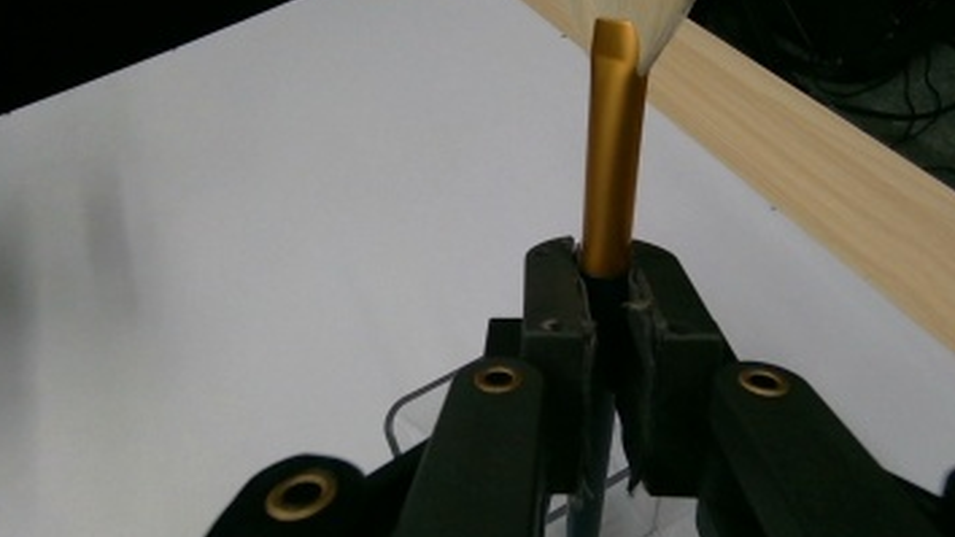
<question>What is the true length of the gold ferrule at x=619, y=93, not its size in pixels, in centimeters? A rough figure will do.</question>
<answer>Best guess, 4 cm.</answer>
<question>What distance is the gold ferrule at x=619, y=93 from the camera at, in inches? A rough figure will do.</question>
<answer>Depth: 3 in.</answer>
